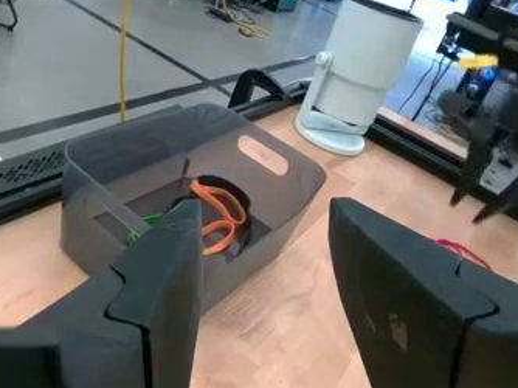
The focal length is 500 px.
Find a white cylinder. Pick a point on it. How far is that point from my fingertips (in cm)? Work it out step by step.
Where the fingertips would meet: at (263, 214), depth ≈ 11.0 cm
White cylinder: at (376, 30), depth ≈ 59.7 cm
Ahead = object depth - fingertip depth = 59.7 - 11.0 = 48.7 cm
Right of the fingertips ≈ 18.0 cm
Down from the fingertips ≈ -13.3 cm
Total distance = sqrt(ahead^2 + right^2 + down^2) = sqrt(48.7^2 + 18.0^2 + (-13.3)^2) = 53.6 cm
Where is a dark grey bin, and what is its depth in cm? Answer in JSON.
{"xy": [135, 162], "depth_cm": 43.2}
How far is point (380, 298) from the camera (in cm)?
8.0
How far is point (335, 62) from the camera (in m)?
0.635
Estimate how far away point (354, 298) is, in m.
0.091
